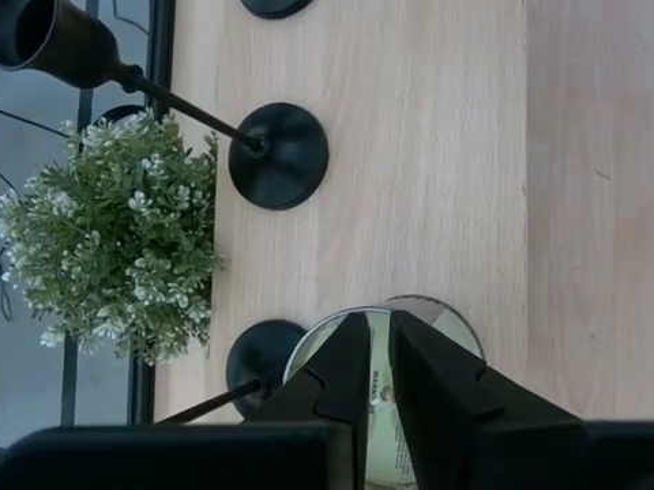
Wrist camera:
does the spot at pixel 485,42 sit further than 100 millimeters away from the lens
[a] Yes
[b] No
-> a
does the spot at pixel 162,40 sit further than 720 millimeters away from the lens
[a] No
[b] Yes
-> a
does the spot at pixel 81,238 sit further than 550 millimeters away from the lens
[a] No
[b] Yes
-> a
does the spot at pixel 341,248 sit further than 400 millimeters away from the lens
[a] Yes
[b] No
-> b
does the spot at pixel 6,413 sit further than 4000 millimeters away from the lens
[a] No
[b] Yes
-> a
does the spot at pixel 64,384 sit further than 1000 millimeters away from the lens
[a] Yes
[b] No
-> a
